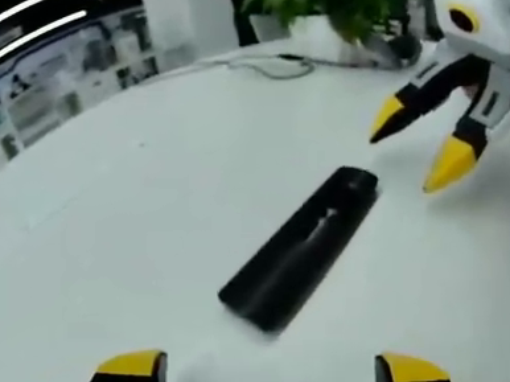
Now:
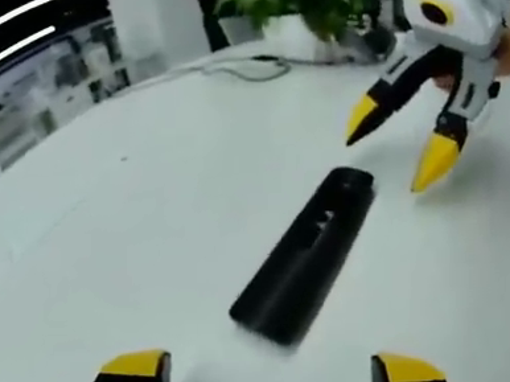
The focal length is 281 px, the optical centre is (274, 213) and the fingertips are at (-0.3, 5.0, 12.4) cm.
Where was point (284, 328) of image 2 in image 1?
[273, 316]
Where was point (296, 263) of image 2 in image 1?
[290, 254]
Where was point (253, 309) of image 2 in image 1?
[242, 296]
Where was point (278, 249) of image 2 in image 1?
[274, 239]
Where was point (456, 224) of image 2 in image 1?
[466, 231]
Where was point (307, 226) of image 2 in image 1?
[305, 221]
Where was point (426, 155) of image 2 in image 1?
[440, 157]
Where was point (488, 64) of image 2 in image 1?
out of view
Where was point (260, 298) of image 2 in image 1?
[252, 286]
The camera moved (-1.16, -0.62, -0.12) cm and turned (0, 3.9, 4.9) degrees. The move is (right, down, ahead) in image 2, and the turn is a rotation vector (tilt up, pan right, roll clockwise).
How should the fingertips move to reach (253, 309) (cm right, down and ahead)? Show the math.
Same point in image 1: (242, 296)
Lens distortion: small
Corrected for the turn = (242, 296) rotated by (0, -3.9, -4.9) degrees = (230, 300)
Disparity in x = 230 - 253 = -23 px
Pixels from centre = 230 - 274 = -44 px
Depth = (focal length · move right - pixels from centre · move ahead) / disparity = (281 · (-1.16) - (-44) · (-0.12)) / (-23) = (-325.96 - 5.28) / (-23) = -331.24 / (-23) = 14.4 cm
Right of the camera ≈ -1.2 cm
Down from the camera ≈ 5.1 cm
From the fingertips = (right, down, depth) - fingertips = (-1.2, 5.1, 14.4) - (-0.3, 5.0, 12.4) = (-0.9, 0.1, 2.0) cm
Between the fingers? no
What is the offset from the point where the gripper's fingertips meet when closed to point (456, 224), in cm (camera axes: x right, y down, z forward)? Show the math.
Same point in image 1: (466, 231)
Lens distortion: too large to triangulate
Depth by eye ≈ 18.1 cm
Right of the camera ≈ 13.8 cm
Down from the camera ≈ 0.8 cm
From the fingertips = (right, down, depth) - fingertips = (13.8, 0.8, 18.1) - (-0.3, 5.0, 12.4) = (14.1, -4.2, 5.7) cm
Between the fingers? no
